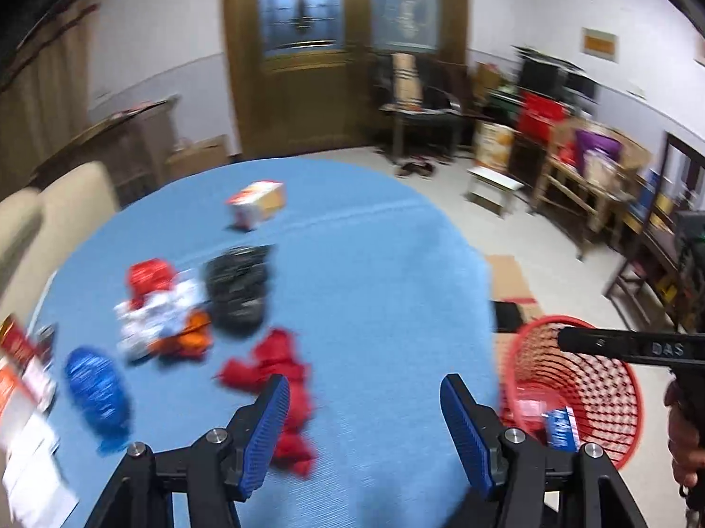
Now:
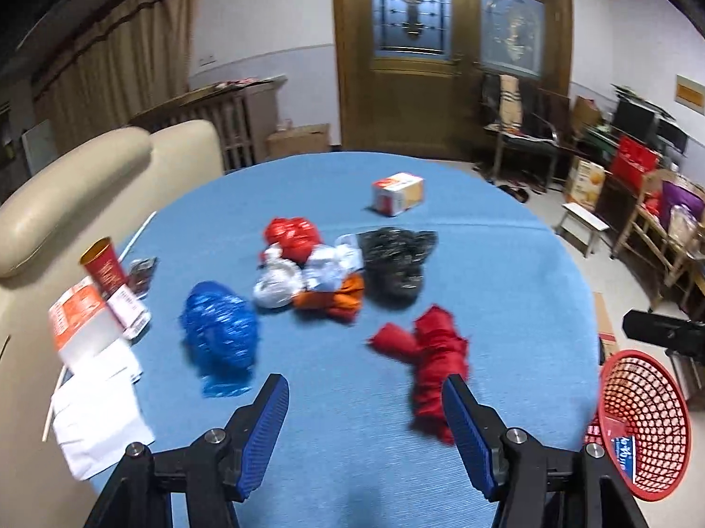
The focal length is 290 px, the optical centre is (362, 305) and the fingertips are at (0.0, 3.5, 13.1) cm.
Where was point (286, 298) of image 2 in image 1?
[144, 349]
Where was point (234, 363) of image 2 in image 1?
[108, 422]
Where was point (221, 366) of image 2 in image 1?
[103, 425]
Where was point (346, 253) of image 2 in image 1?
[188, 289]
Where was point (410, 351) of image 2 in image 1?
[251, 382]
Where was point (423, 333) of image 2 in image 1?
[259, 363]
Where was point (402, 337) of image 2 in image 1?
[243, 369]
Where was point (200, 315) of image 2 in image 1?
[73, 384]
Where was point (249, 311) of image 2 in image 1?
[113, 368]
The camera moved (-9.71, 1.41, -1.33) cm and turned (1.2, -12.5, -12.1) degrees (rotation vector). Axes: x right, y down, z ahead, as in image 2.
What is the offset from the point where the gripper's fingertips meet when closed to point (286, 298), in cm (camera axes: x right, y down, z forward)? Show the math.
Match in image 1: (144, 349)
Lens distortion: too large to triangulate
Estimated depth ≈ 29.9 cm
Right of the camera ≈ -8.0 cm
Down from the camera ≈ -0.7 cm
Offset = (right, down, depth) - fingertips = (-8.0, -0.7, 29.9) - (0.0, 3.5, 13.1) = (-8.0, -4.2, 16.8) cm
Is that point where the fingertips would close? no
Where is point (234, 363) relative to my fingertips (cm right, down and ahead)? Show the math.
Match in image 1: (108, 422)
Lens distortion: too large to triangulate
Estimated depth ≈ 22.9 cm
Right of the camera ≈ -11.1 cm
Down from the camera ≈ 5.0 cm
Offset = (right, down, depth) - fingertips = (-11.1, 5.0, 22.9) - (0.0, 3.5, 13.1) = (-11.1, 1.5, 9.8) cm
Is that point where the fingertips would close? no
